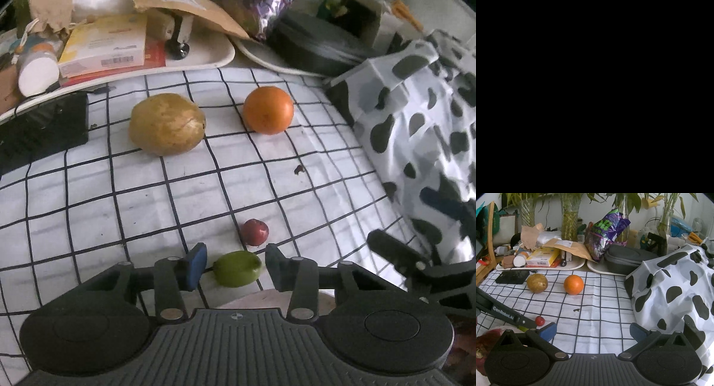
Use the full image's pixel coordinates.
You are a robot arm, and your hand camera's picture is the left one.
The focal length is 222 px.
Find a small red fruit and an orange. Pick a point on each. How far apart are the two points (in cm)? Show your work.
Small red fruit: pixel (255, 232), depth: about 17.4 cm
Orange: pixel (268, 110), depth: about 19.7 cm
Gap in the image plane: about 11.2 cm
Depth gap = 19.7 - 17.4 = 2.3 cm
Straight-line distance = sqrt(gap in the image plane^2 + depth gap^2) = sqrt(11.2^2 + 2.3^2) = 11.4 cm
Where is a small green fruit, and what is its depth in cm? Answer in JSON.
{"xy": [237, 269], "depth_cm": 15.1}
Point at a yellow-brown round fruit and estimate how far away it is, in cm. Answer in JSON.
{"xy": [167, 123], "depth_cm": 15.2}
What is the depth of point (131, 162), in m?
0.179
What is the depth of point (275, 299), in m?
0.145
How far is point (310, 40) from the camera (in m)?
0.238
